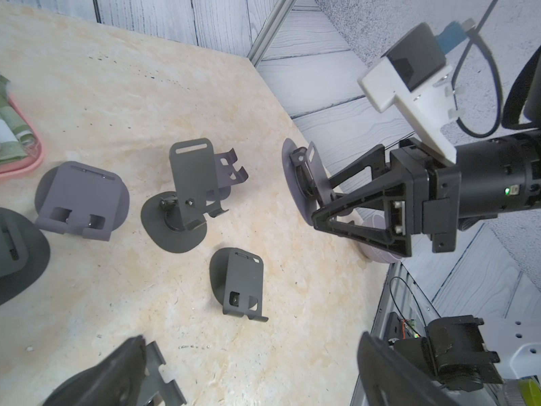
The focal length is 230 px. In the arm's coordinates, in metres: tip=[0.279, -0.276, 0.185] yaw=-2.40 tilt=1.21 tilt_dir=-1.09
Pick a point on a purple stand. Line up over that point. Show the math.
Purple stand: pixel (291, 164)
Where the gripper would land: (141, 375)
Gap right in the image ≈ 0.058 m
Gap up in the image ≈ 0.150 m
Image right, in the arm's axes = (cos(yaw), sin(yaw)) = (cos(-2.40), sin(-2.40)) = (-0.737, -0.675)
Image up, in the arm's axes = (-sin(yaw), cos(yaw)) = (0.675, -0.737)
Move = gap right × image right + gap up × image up = 0.058 × (-0.737, -0.675) + 0.150 × (0.675, -0.737) = (0.059, -0.150) m
Target = tip + move = (0.279, -0.276) + (0.059, -0.150) = (0.338, -0.426) m
Distance to move = √(0.059² + (-0.150)²) = 0.161 m
Lined up to begin with (within 0.02 m)? 0.161 ≥ 0.02, so no
